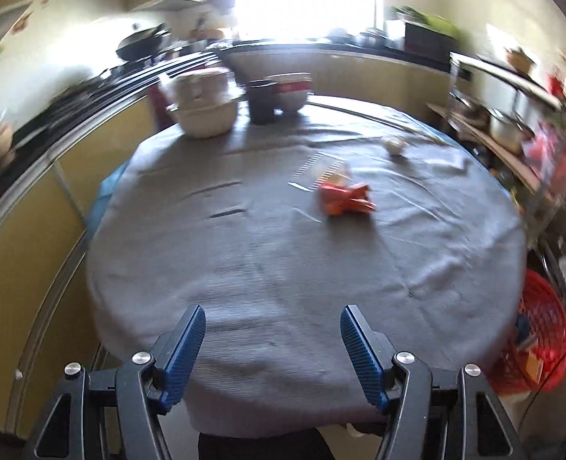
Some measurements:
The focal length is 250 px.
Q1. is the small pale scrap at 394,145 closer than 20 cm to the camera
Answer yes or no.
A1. No

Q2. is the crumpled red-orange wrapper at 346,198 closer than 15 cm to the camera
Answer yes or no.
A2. No

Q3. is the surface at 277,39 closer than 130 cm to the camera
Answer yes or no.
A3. No

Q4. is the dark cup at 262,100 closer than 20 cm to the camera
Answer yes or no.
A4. No

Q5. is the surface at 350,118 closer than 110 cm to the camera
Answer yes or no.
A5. Yes

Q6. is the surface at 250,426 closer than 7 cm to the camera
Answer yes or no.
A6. No

